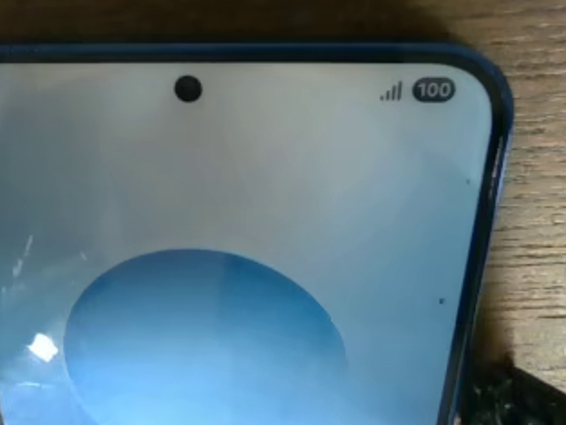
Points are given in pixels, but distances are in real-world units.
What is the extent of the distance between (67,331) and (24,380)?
1.4 centimetres

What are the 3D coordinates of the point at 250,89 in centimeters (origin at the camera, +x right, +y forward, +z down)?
(-0.4, 7.2, -1.5)

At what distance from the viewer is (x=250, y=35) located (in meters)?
0.07

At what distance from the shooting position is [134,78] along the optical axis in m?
0.07

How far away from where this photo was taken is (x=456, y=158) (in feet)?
0.25

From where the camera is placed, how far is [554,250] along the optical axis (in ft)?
0.29

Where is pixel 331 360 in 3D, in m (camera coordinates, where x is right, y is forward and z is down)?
(0.007, 0.090, 0.022)

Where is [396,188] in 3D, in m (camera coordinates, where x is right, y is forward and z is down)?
(0.014, 0.077, -0.003)

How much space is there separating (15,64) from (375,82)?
4.5cm

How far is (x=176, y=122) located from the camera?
0.07 metres

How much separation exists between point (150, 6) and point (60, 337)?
52 millimetres

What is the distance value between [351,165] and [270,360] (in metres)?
0.03

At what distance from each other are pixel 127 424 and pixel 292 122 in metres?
0.06

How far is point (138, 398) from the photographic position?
0.10 metres

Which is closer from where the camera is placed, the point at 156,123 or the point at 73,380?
the point at 156,123

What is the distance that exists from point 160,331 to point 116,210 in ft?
0.07

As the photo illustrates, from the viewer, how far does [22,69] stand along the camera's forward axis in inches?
2.77

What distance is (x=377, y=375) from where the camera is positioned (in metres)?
0.09

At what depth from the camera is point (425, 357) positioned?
90mm

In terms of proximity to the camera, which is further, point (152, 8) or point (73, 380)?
point (73, 380)

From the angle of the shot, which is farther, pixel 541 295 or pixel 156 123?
pixel 541 295
